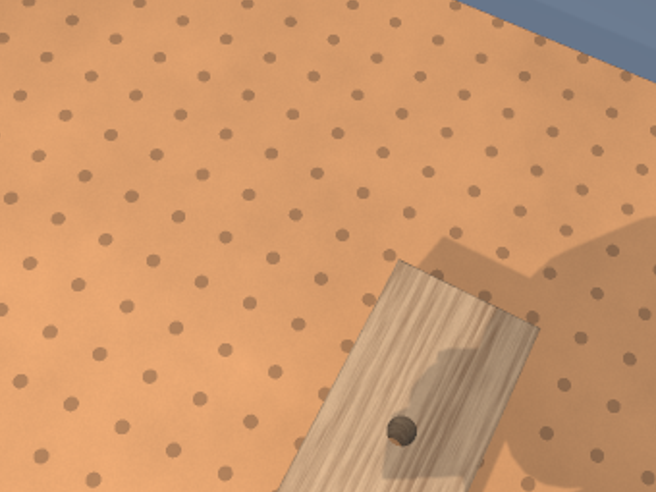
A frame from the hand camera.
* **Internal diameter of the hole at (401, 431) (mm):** 8
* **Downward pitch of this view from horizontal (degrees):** 67
